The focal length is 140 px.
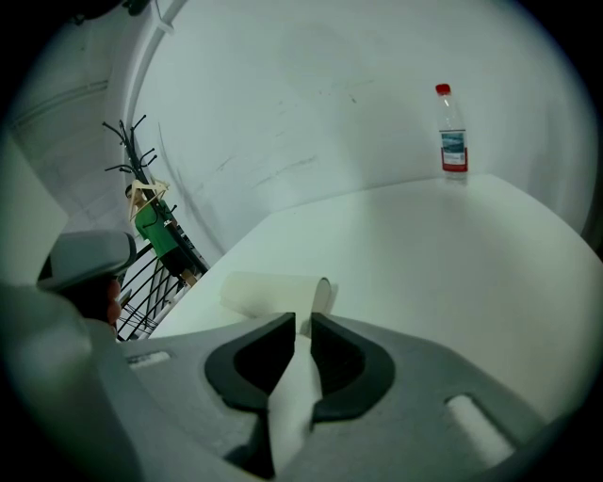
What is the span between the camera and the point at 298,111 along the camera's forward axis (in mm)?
353

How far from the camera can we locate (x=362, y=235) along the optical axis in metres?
0.25

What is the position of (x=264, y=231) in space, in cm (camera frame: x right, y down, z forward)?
(-12.5, -2.8, 46.7)

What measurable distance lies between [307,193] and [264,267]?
0.33m

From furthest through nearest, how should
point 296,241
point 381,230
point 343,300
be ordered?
1. point 296,241
2. point 381,230
3. point 343,300

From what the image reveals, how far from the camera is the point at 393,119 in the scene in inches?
10.77

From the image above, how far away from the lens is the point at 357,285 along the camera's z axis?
0.17m

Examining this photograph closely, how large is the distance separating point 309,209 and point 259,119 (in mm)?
375

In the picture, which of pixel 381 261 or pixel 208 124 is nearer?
pixel 381 261

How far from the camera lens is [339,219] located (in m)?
0.33

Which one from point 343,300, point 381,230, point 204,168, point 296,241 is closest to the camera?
point 343,300

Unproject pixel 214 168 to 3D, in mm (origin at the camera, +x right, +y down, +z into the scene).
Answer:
(-441, -358, 611)

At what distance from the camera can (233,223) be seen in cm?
79.5

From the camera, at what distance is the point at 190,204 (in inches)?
35.14

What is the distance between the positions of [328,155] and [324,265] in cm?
35.6

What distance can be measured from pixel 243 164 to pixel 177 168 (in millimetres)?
646

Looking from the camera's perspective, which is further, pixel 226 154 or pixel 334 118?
pixel 226 154

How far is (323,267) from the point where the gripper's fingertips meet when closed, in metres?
0.13

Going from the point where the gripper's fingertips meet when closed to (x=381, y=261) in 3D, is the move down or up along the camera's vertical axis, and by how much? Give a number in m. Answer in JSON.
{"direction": "up", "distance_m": 0.022}

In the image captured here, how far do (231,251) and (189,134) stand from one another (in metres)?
0.71

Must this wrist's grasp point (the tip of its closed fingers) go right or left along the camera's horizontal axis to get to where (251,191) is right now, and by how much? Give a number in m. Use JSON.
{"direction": "left", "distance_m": 0.222}

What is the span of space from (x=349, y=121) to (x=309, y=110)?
0.12m

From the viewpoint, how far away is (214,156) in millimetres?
568

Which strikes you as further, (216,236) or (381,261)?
(216,236)

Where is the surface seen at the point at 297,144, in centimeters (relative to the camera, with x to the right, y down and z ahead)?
(-1.4, -31.4, 41.9)

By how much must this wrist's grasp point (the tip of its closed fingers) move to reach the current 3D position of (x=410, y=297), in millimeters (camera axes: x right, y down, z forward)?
(129, 12, 25)

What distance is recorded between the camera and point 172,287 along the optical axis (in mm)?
2554
